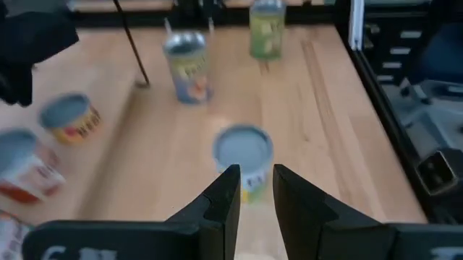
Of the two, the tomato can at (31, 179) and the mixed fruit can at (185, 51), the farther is the mixed fruit can.
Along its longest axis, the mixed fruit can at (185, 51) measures 11.2 centimetres.
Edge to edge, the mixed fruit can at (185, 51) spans 5.8 centimetres.
